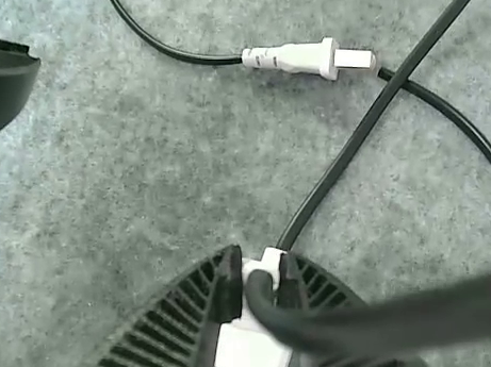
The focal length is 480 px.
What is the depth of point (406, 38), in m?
0.210
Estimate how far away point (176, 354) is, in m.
0.091
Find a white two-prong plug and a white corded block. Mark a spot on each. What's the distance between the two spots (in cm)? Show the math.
White two-prong plug: pixel (323, 59), depth ≈ 18.4 cm
White corded block: pixel (252, 362), depth ≈ 16.6 cm
Gap across the image ≈ 11.2 cm
Depth gap = 18.4 - 16.6 = 1.8 cm
Straight-line distance = √(gap across the image² + depth gap²) = √(11.2² + 1.8²) = 11.3 cm
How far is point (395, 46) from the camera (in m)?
0.209
